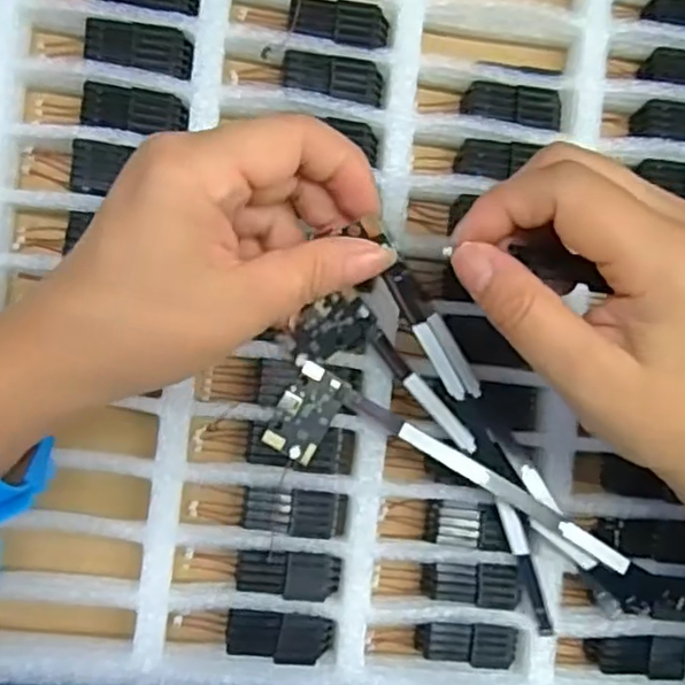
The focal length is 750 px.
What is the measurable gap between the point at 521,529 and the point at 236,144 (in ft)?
0.608

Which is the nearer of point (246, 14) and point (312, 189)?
point (312, 189)

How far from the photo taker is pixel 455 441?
293 mm

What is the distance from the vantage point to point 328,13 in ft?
0.996

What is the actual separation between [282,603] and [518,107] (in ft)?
0.728

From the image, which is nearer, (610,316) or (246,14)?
(610,316)

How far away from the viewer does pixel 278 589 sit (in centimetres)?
29.2

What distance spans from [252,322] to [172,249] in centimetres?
3.2

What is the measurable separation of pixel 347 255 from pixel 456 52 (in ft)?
0.502

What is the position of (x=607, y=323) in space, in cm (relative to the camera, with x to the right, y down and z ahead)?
(7.7, -0.5, 22.0)

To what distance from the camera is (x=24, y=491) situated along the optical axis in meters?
0.245

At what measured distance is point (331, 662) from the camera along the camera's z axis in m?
0.295

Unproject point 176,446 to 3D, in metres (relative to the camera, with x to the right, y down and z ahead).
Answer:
(-0.064, 0.041, 0.290)

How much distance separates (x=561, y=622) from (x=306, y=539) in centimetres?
11.1

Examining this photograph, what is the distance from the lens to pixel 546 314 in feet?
0.719

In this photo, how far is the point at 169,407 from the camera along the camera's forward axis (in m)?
0.289

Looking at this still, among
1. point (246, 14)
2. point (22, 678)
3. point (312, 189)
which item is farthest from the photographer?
point (246, 14)

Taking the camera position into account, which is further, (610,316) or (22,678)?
(22,678)

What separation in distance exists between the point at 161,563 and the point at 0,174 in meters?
0.161

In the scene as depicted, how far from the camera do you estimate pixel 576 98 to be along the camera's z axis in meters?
0.316

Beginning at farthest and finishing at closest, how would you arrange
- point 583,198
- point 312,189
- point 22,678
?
point 22,678, point 312,189, point 583,198

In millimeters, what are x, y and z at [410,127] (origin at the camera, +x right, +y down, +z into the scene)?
(28, -87, 306)

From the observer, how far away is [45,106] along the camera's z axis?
12.07 inches
